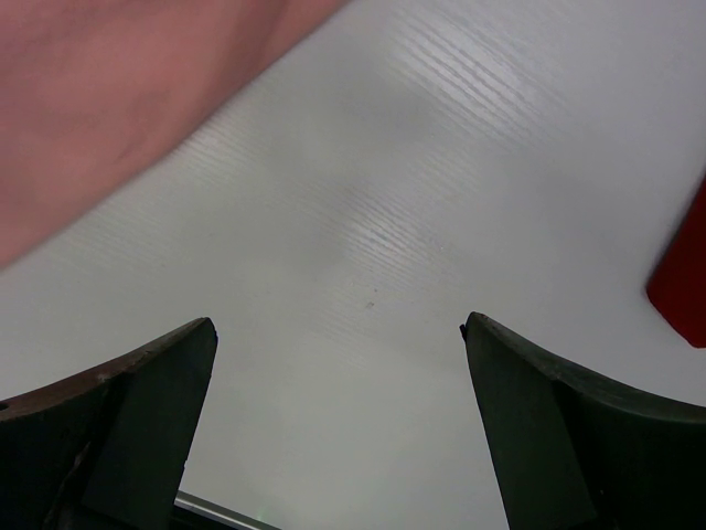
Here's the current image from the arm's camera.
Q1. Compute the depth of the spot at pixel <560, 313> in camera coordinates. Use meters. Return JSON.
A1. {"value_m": 0.260}

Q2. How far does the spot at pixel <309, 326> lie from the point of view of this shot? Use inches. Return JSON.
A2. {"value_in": 10.7}

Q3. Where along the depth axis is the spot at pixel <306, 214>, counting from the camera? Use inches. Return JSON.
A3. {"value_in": 9.3}

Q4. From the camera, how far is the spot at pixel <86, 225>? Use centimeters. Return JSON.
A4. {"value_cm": 24.5}

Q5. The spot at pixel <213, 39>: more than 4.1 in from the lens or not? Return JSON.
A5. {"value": true}

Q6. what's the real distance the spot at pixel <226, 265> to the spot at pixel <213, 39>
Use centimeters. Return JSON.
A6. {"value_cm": 11.8}

